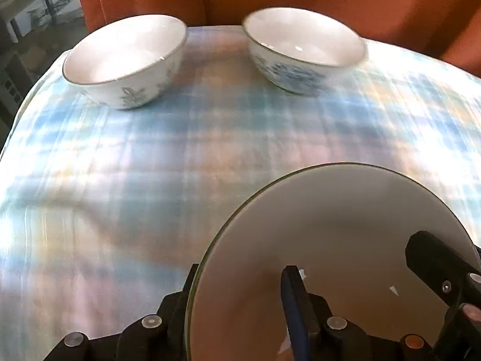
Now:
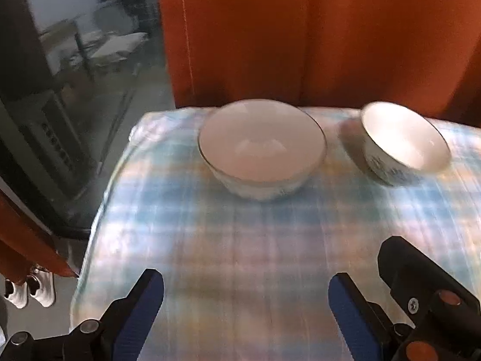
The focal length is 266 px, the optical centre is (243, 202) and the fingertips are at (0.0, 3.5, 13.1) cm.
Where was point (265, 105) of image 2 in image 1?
[136, 19]
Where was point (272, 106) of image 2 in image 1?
[144, 18]
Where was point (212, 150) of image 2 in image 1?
[73, 65]
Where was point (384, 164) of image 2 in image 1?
[265, 62]
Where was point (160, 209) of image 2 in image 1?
[45, 131]
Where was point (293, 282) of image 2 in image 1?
[141, 192]
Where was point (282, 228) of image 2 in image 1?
[143, 137]
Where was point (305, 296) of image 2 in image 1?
[150, 207]
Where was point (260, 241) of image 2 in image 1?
[118, 150]
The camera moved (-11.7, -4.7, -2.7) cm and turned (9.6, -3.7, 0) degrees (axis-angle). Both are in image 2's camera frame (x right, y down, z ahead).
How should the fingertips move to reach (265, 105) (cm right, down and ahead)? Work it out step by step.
Match in image 1: (136, 19)
Lens distortion: too large to triangulate
Depth ~ 28.5 cm
Right of the camera ~ 2.4 cm
Down from the camera ~ -10.9 cm
Offset = (right, down, depth) - fingertips = (2.4, -10.9, 28.5) - (0.0, 3.5, 13.1) = (2.4, -14.4, 15.4) cm
Between the fingers? no
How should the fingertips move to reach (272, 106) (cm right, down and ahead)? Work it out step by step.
Match in image 1: (144, 18)
Lens distortion: too large to triangulate
Depth ~ 28.4 cm
Right of the camera ~ 3.2 cm
Down from the camera ~ -10.9 cm
Offset = (right, down, depth) - fingertips = (3.2, -10.9, 28.4) - (0.0, 3.5, 13.1) = (3.2, -14.4, 15.3) cm
Between the fingers? no
